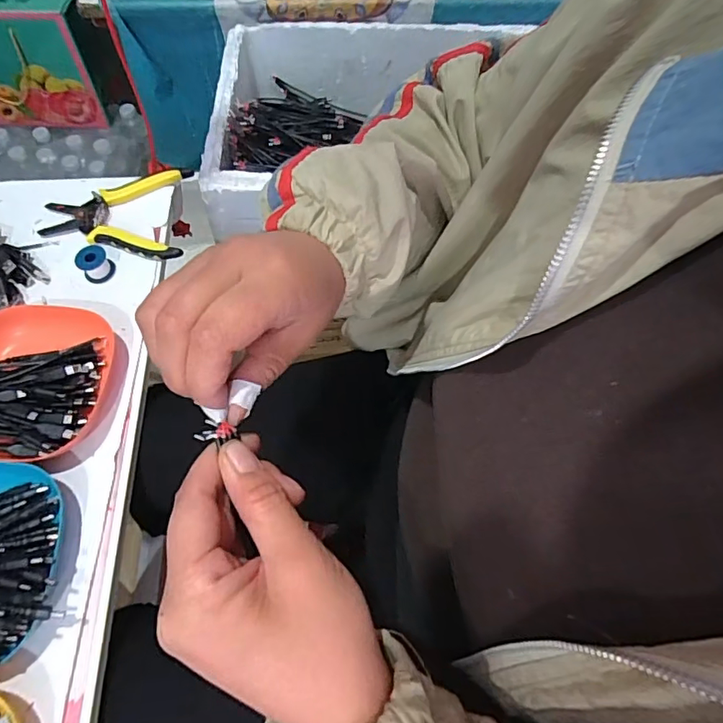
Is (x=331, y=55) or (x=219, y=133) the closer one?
(x=219, y=133)

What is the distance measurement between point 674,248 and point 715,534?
3.86 inches

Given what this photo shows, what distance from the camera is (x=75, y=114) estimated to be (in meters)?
0.92

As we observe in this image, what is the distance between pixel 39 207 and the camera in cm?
51.3

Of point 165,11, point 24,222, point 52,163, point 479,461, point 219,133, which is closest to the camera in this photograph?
point 479,461

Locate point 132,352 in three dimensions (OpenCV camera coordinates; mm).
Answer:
(-212, -10, 452)

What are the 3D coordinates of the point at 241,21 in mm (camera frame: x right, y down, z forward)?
(-182, -513, 699)

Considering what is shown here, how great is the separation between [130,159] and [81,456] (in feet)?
2.72

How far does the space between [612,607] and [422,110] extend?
31.9 cm

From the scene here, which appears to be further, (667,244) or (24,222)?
(24,222)

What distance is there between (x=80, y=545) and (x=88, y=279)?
246 mm

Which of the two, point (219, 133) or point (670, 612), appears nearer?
point (670, 612)

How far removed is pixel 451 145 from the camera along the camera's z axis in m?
0.35

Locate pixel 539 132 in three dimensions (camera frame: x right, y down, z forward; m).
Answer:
(0.091, -0.120, 0.261)

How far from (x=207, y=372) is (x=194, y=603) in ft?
0.27

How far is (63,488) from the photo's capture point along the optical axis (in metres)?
0.40

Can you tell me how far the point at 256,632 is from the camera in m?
0.19

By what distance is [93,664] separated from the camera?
14.36 inches

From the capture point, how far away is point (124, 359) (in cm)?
45.0

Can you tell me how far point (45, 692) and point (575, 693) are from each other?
0.34 metres

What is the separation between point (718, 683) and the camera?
16.4cm

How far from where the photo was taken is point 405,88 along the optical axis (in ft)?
1.23

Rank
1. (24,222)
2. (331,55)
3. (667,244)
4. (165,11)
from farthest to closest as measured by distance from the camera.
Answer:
(331,55)
(165,11)
(24,222)
(667,244)
